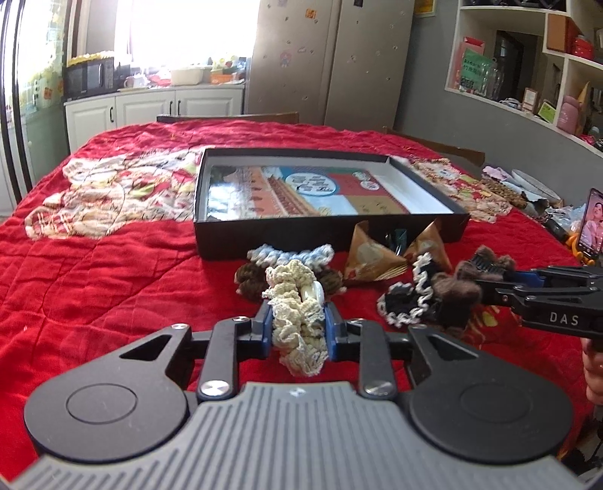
the camera and the black box at (324, 234) more than 0.1 meters apart?
(A) No
(B) Yes
Answer: (B)
depth of the red quilt at (113, 264)
(A) 0.218 meters
(B) 0.099 meters
Answer: (A)
Which is farther from the spot the photo was taken from, the surface at (153, 175) or the surface at (199, 89)?
(A) the surface at (153, 175)
(B) the surface at (199, 89)
Answer: (B)
How far does the camera sit from the surface at (398, 341)?
(A) 0.176 meters
(B) 0.090 meters
Answer: (B)
So how far away from us is the surface at (311, 145) in this picture?
(A) 0.339 meters
(B) 1.705 meters
(C) 0.581 meters
(D) 0.995 meters
Answer: (C)
2 meters — is the surface at (434, 34) closer than that to the camera?
(A) No
(B) Yes
Answer: (B)
